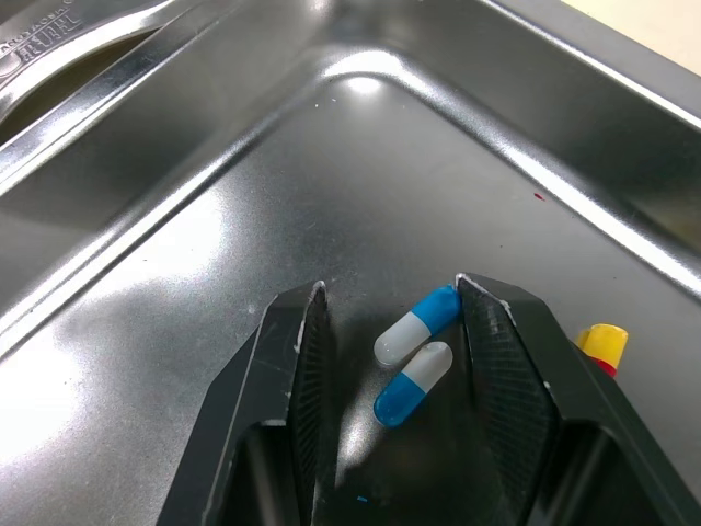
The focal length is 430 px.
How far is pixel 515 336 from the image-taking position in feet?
0.247

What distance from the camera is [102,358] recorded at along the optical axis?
10.5 cm

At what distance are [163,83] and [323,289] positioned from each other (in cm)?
6.9

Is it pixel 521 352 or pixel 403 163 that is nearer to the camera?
pixel 521 352

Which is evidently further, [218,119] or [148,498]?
[218,119]

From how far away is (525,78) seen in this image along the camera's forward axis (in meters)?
0.108

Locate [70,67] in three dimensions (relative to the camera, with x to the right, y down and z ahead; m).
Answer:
(-0.088, -0.062, 0.132)

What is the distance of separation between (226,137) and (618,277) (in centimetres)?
11.0

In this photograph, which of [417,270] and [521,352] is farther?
[417,270]

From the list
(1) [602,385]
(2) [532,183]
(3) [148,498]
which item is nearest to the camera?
(1) [602,385]

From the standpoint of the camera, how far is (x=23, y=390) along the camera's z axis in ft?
0.340

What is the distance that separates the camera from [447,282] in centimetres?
10.5

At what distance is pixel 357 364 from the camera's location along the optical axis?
0.100m

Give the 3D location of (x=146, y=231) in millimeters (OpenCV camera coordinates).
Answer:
(-56, -9, 116)

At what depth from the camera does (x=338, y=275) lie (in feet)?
0.355

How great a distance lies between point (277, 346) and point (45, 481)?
68 millimetres

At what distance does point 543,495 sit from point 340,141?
0.098 m

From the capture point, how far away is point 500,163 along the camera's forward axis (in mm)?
116

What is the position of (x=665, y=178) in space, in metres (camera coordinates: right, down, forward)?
(0.073, -0.020, 0.098)

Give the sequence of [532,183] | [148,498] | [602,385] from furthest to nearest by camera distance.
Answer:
1. [532,183]
2. [148,498]
3. [602,385]

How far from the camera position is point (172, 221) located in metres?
0.117

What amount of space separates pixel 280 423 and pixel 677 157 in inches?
4.00

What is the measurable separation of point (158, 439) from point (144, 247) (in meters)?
0.050
